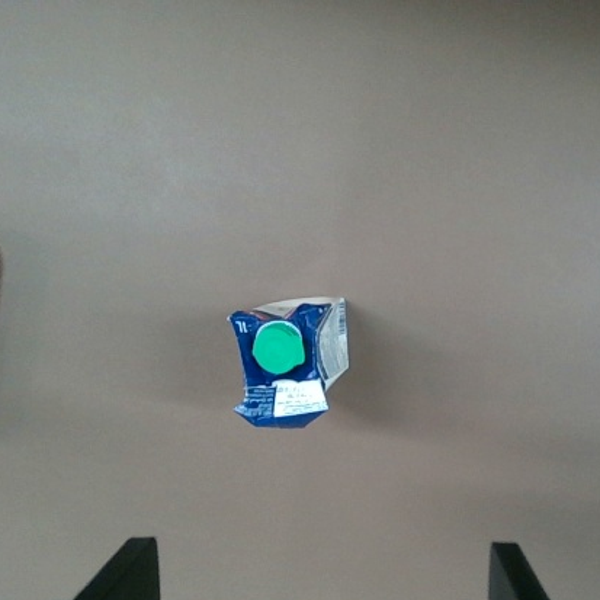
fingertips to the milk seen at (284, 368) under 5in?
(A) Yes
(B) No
(B) No
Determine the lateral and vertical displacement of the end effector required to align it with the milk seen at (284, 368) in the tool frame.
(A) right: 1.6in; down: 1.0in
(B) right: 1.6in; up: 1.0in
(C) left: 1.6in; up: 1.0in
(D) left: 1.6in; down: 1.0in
(C) left: 1.6in; up: 1.0in
